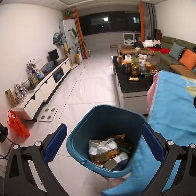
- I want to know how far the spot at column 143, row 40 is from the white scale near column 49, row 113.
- Around 3.55 m
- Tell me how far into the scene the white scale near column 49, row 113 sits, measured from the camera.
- Around 1.27 m
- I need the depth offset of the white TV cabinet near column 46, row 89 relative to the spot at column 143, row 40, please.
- Around -1.13 m
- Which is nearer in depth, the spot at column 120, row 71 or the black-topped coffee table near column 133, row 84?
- The black-topped coffee table near column 133, row 84
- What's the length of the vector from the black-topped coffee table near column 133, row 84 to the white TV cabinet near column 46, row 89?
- Around 1.39 m
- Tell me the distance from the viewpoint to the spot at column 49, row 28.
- Around 1.73 m
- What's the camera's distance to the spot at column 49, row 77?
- Around 1.53 m
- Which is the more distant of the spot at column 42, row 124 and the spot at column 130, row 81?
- The spot at column 42, row 124
